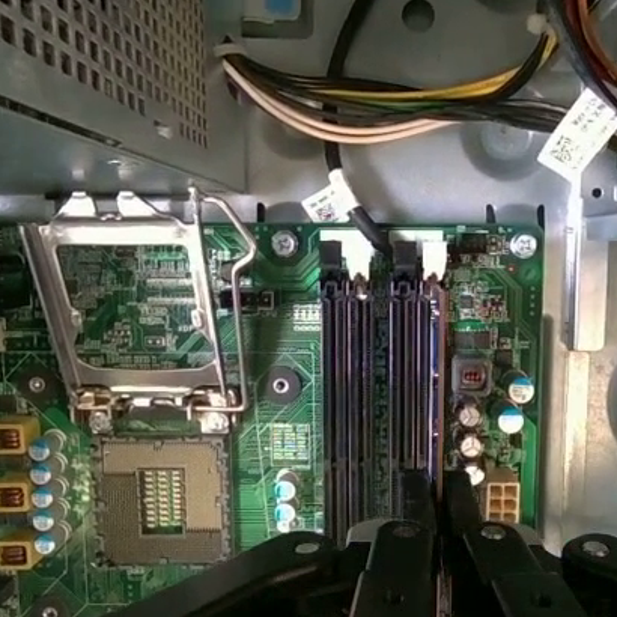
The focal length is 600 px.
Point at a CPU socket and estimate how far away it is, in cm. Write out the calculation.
Location: (155, 495)
Endpoints: (97, 503), (228, 499)
Span in the image = sqrt((228 - 97)^2 + (503 - 499)^2) = 131 px
Actual span: about 4.0 cm
Depth = focal length * actual span / span in the image = 600 * 4.0 / 131 = 18.3 cm
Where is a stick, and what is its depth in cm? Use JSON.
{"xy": [441, 389], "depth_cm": 16.7}
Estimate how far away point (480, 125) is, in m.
0.19
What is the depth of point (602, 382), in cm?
20.0
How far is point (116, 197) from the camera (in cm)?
15.0
